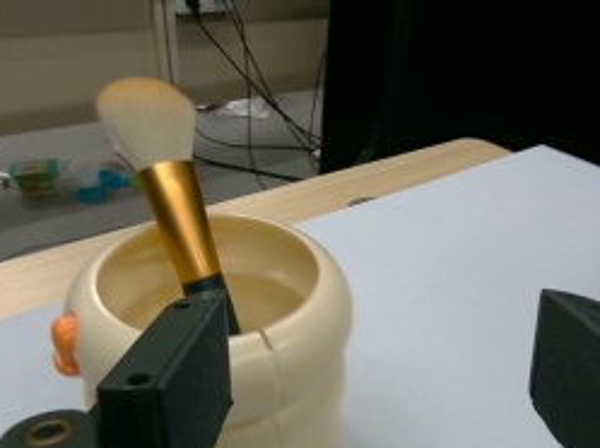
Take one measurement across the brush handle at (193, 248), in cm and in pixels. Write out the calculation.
Real size ~ 1.7 cm
Edges: (169, 256), (213, 243)
Apparent size = sqrt((213 - 169)**2 + (256 - 243)**2) = 46 px
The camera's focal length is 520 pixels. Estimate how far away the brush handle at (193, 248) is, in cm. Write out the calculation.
Depth = focal length * real size / apparent size = 520 * 1.7 / 46 = 19.2 cm
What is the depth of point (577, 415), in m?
0.087
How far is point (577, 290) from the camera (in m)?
0.376
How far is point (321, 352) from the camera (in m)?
0.177
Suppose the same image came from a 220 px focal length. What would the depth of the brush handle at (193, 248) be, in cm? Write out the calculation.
Depth = focal length * real size / apparent size = 220 * 1.7 / 46 = 8.1 cm
